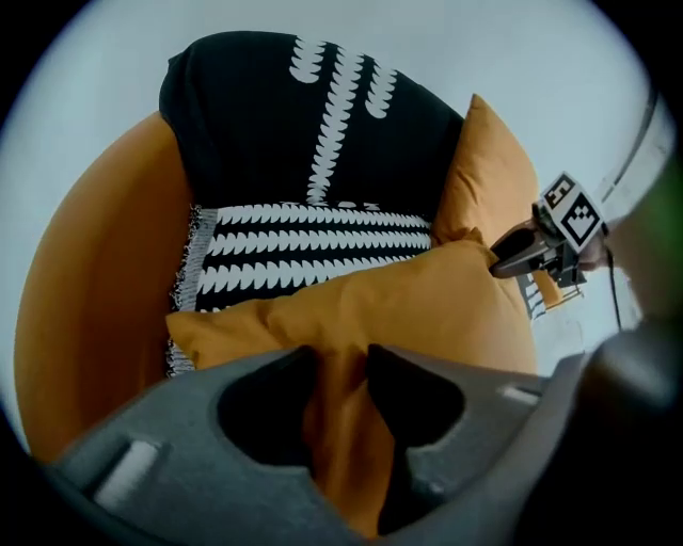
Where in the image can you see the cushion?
(438, 309)

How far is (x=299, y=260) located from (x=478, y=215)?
1.363 ft

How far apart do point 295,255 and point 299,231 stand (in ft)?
0.174

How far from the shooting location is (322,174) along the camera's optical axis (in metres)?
0.293

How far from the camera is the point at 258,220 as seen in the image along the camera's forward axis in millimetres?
278

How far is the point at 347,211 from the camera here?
1.162 feet

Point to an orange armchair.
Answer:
(80, 287)

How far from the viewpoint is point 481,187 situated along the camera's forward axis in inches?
10.76

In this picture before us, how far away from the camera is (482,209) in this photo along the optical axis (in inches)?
11.73

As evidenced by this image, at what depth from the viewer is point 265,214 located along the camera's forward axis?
0.287 m

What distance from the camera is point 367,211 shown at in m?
0.372

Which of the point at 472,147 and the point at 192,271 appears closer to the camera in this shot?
the point at 192,271

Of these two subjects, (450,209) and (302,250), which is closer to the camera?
(302,250)

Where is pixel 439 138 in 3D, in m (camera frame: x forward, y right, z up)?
(0.270, 0.222, 0.307)

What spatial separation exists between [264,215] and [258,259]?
99 millimetres

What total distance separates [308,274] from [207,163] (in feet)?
0.856

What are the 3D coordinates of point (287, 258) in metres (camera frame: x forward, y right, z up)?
(0.263, -0.091, 0.023)

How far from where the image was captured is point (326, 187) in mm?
319

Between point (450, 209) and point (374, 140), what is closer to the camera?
point (374, 140)
